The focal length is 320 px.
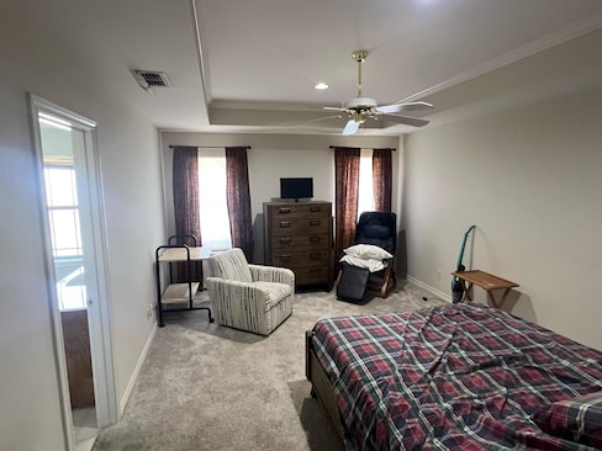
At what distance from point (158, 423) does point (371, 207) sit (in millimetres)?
4173

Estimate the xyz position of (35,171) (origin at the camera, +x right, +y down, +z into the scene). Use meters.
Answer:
(-1.12, -0.23, 1.29)

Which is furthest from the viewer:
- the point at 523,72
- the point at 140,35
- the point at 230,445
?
the point at 523,72

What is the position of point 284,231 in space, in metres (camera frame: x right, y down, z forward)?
(-0.25, 0.07, 4.57)

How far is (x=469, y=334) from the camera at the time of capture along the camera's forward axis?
7.10ft

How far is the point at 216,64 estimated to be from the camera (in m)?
2.55

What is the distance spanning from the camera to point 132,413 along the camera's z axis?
229 centimetres

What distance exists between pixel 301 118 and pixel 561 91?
2.64m

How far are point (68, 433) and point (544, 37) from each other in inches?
144

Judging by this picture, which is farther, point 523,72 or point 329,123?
point 329,123

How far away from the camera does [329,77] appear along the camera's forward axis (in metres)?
2.93

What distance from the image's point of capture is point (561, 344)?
2055 mm

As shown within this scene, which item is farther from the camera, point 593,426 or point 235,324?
point 235,324

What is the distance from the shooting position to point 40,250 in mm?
1325

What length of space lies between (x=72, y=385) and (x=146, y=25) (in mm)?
2467

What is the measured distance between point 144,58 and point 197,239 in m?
3.18

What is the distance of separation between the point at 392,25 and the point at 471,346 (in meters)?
2.04

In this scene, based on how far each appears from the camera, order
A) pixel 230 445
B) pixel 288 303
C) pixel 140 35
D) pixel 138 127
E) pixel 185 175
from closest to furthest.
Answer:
pixel 140 35 → pixel 230 445 → pixel 138 127 → pixel 288 303 → pixel 185 175

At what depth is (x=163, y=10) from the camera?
4.22 ft

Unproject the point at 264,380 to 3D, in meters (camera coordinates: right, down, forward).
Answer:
(-0.31, 1.28, 2.70)

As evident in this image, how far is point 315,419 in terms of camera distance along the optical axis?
90.3 inches

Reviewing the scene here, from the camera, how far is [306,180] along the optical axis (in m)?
4.91
